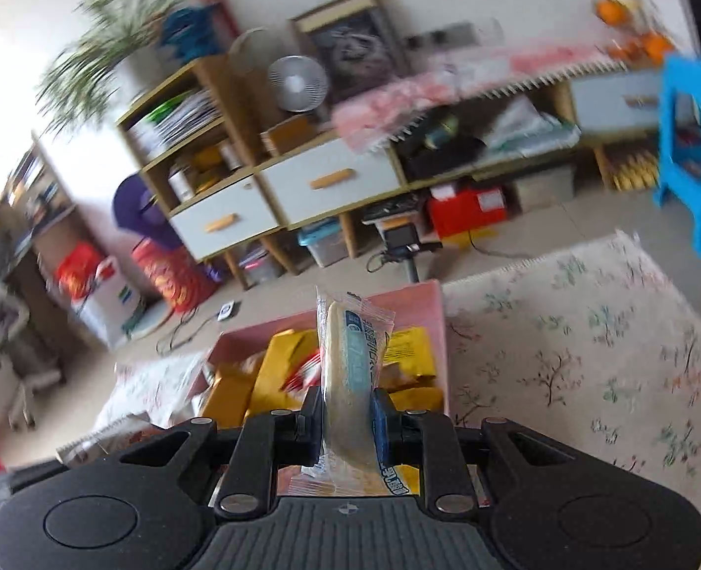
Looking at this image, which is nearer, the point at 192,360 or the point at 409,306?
the point at 409,306

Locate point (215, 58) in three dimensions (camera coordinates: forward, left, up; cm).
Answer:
(92.8, 41.5, 71.0)

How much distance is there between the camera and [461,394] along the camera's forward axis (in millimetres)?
267

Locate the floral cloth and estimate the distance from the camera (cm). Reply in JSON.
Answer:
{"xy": [570, 354], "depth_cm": 24.9}

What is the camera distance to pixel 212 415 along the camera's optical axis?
0.273 m

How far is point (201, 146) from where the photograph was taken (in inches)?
46.74

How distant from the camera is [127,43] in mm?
877

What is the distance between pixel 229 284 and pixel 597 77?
1.496m

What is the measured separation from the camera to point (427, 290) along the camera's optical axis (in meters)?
0.325

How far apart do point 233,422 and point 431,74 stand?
991 mm

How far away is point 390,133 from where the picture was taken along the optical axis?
0.921m

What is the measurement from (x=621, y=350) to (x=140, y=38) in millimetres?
1492

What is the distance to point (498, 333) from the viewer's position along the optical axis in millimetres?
300

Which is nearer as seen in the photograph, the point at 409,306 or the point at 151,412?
the point at 409,306

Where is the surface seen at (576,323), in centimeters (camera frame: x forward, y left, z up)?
(26.9, -19.2, -3.0)

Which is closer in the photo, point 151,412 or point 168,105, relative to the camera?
point 151,412

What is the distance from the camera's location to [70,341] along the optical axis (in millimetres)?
1797

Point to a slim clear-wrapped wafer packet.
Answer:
[350, 363]

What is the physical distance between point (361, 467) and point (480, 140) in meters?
1.007
